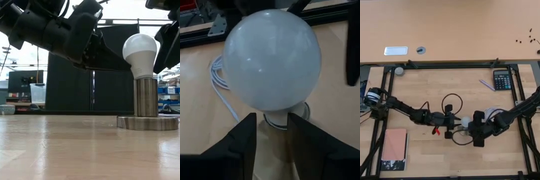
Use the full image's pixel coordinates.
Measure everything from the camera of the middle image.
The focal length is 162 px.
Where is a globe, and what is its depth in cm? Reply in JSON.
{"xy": [269, 59], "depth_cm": 7.7}
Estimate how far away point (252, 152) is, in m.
0.081
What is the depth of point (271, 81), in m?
0.081
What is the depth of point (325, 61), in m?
0.309
